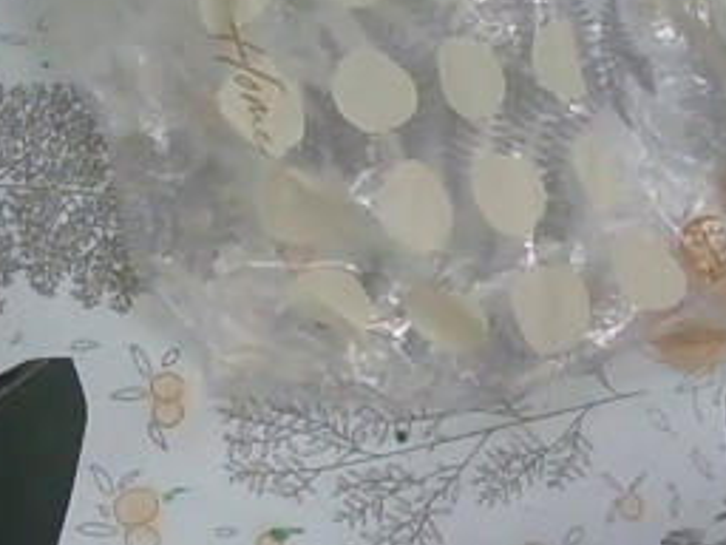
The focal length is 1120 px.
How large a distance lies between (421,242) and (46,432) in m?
0.23

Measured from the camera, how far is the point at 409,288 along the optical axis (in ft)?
1.22

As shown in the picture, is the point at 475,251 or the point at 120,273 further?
the point at 475,251

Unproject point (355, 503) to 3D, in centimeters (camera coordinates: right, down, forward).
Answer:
(-0.2, 7.4, 35.9)

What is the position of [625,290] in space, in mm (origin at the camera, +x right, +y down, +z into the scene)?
(93, 6, 390)

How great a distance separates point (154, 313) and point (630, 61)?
0.21 m

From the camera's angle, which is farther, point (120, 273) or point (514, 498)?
point (514, 498)

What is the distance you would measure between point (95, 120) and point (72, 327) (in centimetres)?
6.5

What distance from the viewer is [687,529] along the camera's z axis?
399 millimetres

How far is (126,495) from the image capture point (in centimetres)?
33.5

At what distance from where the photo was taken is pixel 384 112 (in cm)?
35.4

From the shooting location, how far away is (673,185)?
42.0cm

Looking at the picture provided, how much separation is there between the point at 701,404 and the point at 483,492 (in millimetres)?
96

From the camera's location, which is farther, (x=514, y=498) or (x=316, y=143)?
(x=514, y=498)

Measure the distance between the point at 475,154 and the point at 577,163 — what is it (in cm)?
4.9

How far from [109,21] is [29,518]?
251mm

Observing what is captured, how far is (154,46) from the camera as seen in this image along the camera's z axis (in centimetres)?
36.2

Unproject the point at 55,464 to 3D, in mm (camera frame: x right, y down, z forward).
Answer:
(-39, 25, 145)

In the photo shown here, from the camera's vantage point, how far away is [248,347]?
0.35m

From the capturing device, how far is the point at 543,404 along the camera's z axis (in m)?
0.39

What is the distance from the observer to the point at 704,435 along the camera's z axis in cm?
40.8
